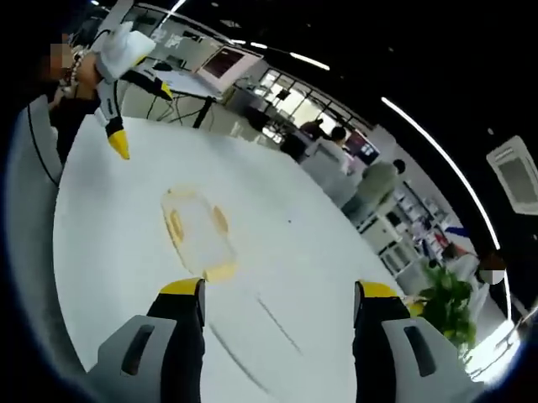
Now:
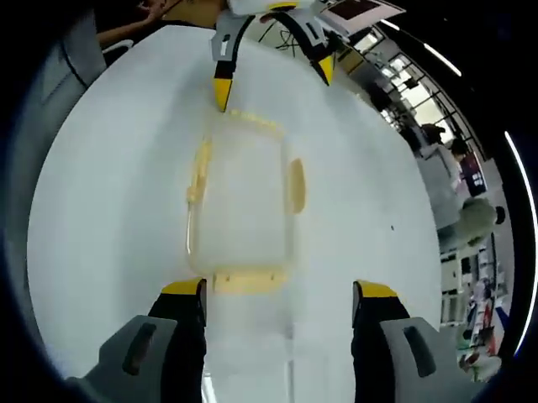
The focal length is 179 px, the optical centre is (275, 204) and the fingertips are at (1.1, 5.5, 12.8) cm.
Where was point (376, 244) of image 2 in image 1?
[283, 234]
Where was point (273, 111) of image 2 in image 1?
[183, 176]
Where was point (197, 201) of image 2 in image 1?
[180, 242]
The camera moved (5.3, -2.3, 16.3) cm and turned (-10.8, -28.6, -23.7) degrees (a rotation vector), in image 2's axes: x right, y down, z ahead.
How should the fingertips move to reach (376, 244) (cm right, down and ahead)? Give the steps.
Same point in image 1: (283, 234)
Lens distortion: too large to triangulate
Depth by eye ≈ 26.5 cm
Right of the camera ≈ 17.1 cm
Down from the camera ≈ 6.9 cm
From the fingertips = (right, down, depth) - fingertips = (17.1, 6.9, 26.5) - (1.1, 5.5, 12.8) = (16.0, 1.4, 13.7) cm
Between the fingers? no
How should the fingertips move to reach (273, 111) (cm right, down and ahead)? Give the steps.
Same point in image 1: (183, 176)
Lens distortion: too large to triangulate
Depth by eye ≈ 24.7 cm
Right of the camera ≈ -0.3 cm
Down from the camera ≈ -14.3 cm
From the fingertips = (right, down, depth) - fingertips = (-0.3, -14.3, 24.7) - (1.1, 5.5, 12.8) = (-1.4, -19.8, 11.9) cm
Between the fingers? no
